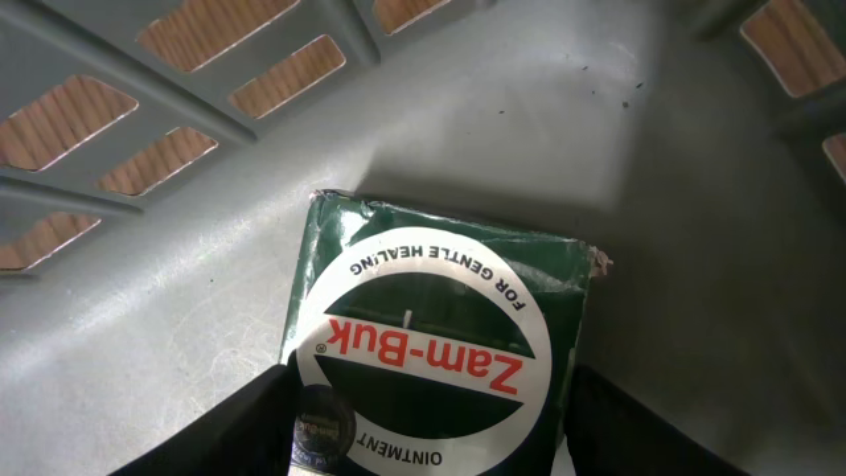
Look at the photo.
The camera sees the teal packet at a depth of 8.6 centimetres.
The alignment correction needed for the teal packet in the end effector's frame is 0.2 centimetres to the right and 1.9 centimetres up.
